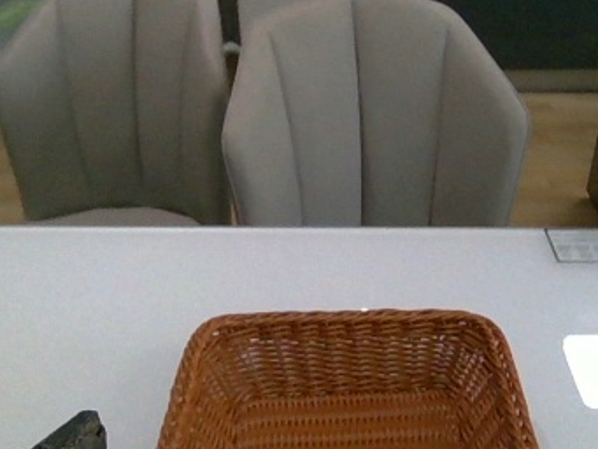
From the viewpoint, the spot at x=167, y=81 is farther than the spot at x=330, y=190 by approximately 176 millimeters.
Comparing the spot at x=505, y=100 and the spot at x=39, y=120, the smaller distance from the camera belongs to the spot at x=505, y=100.
From the spot at x=39, y=120 to the spot at x=277, y=320 it is 996 millimeters.
